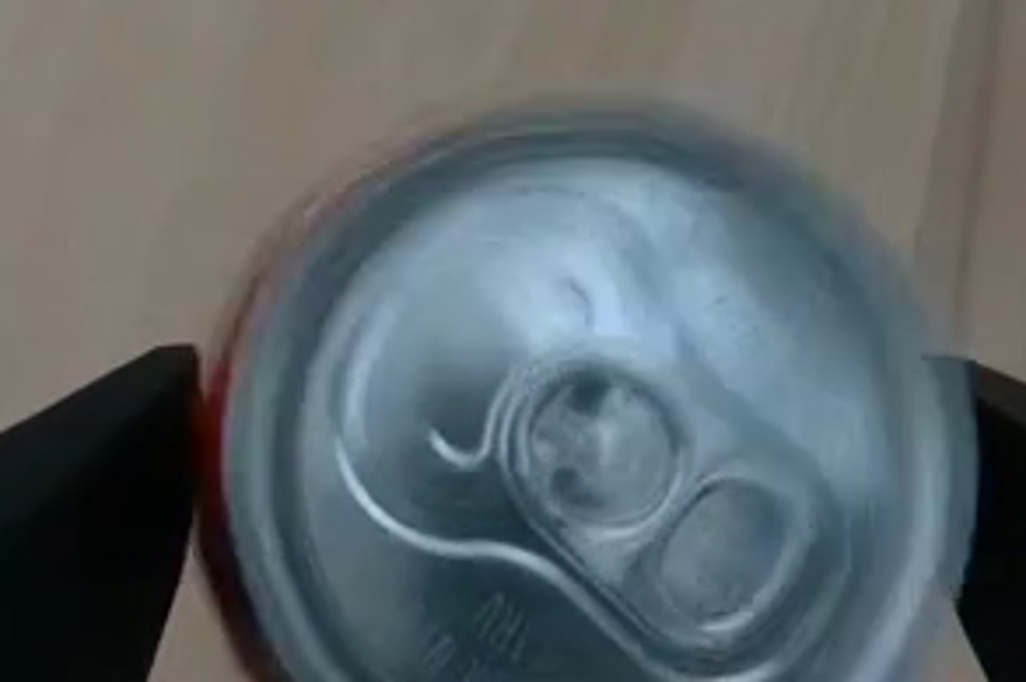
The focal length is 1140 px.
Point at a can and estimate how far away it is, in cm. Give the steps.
Pixel: (586, 421)
Opposite edges: (208, 470), (971, 470)
Size in the image = 971 - 208 = 763 px
Physical size ≈ 5.7 cm
Depth = focal length * physical size / size in the image = 1140 * 5.7 / 763 = 8.5 cm
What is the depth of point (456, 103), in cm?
22.2
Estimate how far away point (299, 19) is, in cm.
22.7
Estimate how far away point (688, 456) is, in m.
0.084
